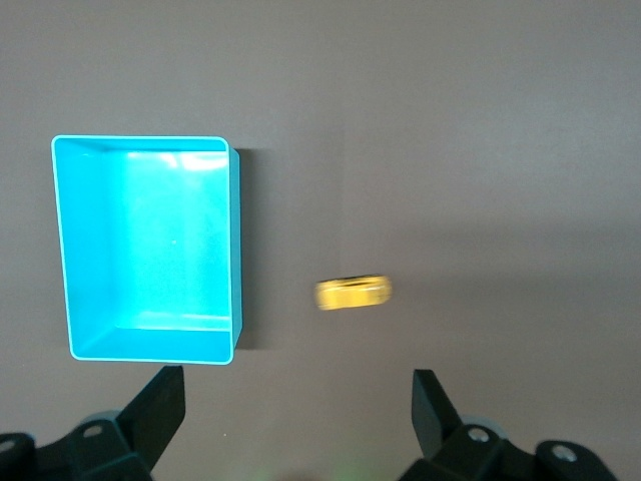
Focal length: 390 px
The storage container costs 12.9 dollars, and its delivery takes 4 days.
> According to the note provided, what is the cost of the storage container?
The storage container costs 12.9 dollars.
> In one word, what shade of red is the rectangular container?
Blue
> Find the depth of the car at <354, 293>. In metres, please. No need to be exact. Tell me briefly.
Around 0.63 m.
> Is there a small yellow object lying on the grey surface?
Yes, a small yellow object is lying on the grey surface.
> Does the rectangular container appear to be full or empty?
The rectangular container appears to be empty.
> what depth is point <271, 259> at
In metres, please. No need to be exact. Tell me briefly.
Point <271, 259> sits about 0.63 m away.
